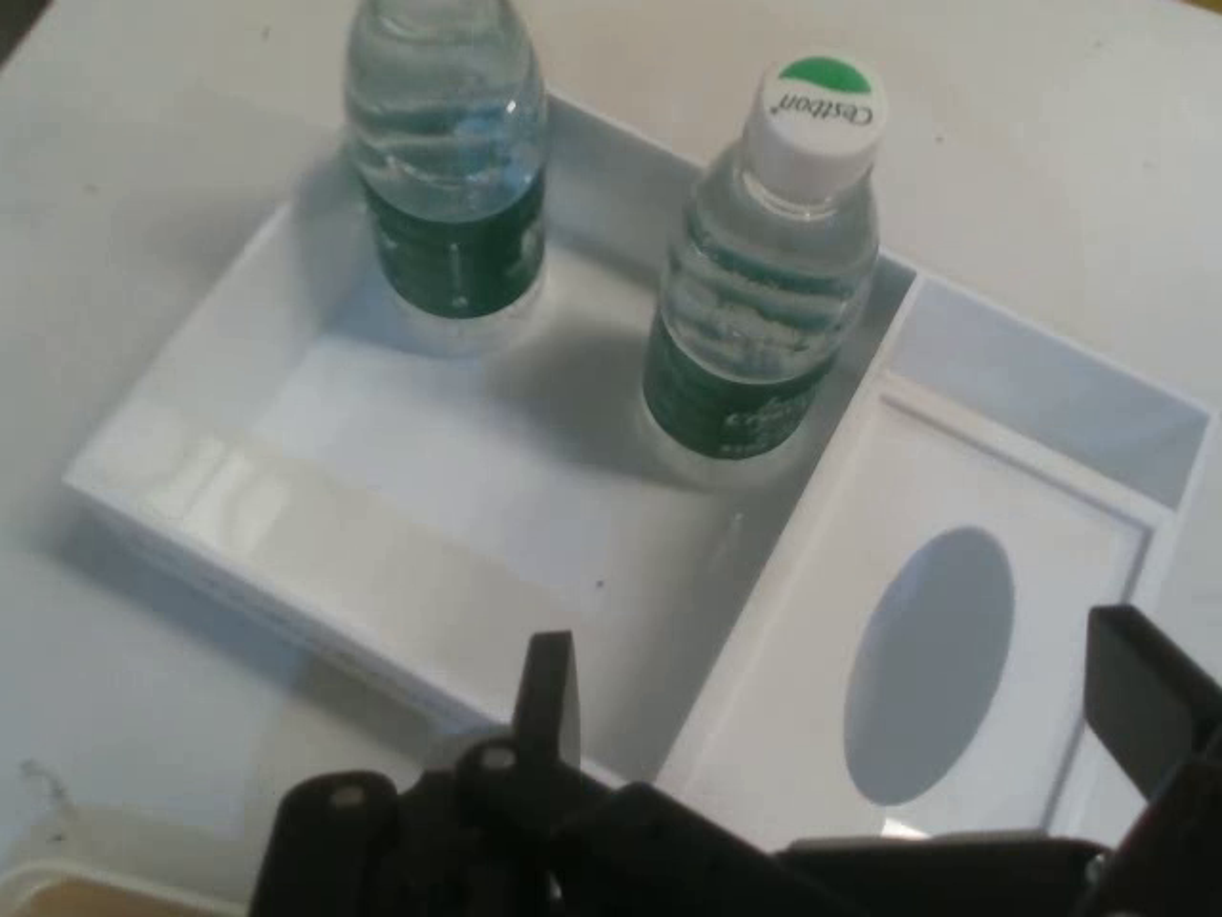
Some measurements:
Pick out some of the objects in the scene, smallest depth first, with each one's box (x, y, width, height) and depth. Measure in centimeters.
clear plastic water bottle: [643, 52, 245, 418], 30.6 cm
clear plastic water bottle: [346, 0, 200, 352], 32.4 cm
white plastic tray: [67, 99, 1144, 742], 42.2 cm

